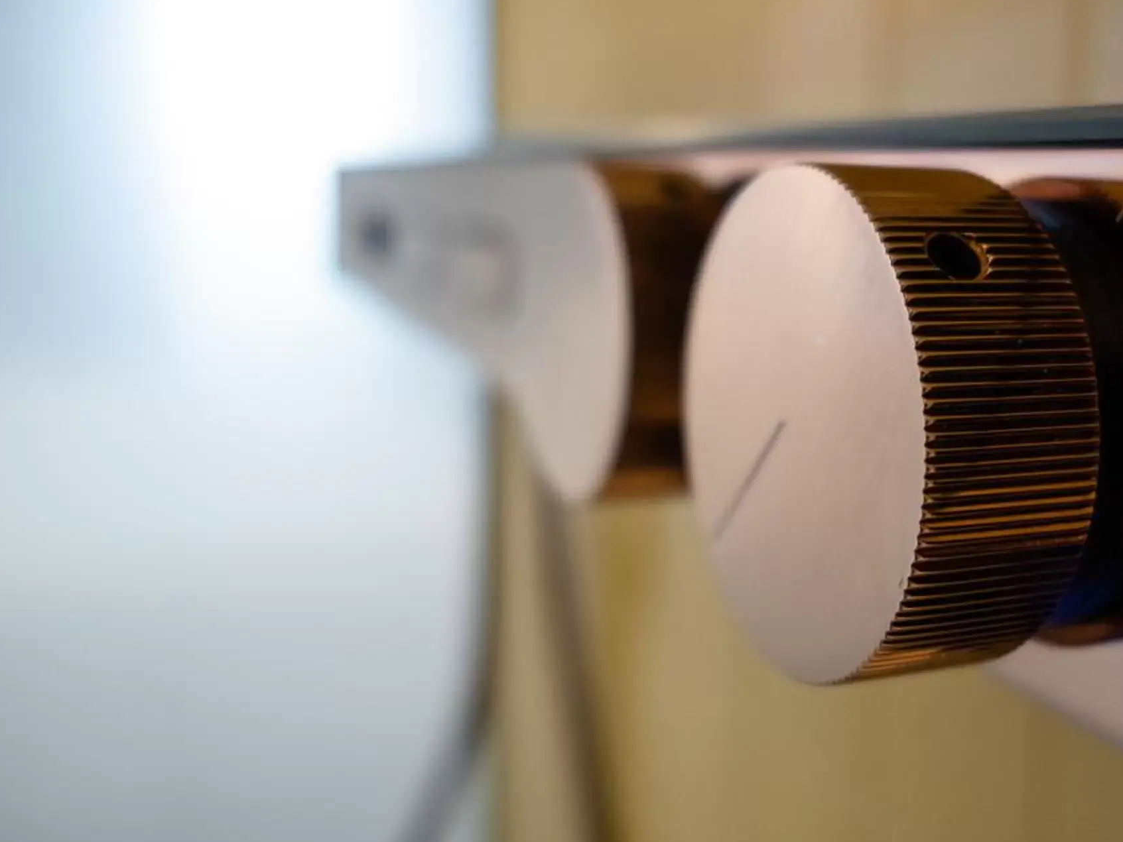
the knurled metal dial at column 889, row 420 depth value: 18.6 centimeters
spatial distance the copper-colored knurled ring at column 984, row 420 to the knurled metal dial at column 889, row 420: 1.0 centimeters
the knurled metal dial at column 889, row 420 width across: 5.1 centimeters
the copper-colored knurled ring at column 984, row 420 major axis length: 4.7 centimeters
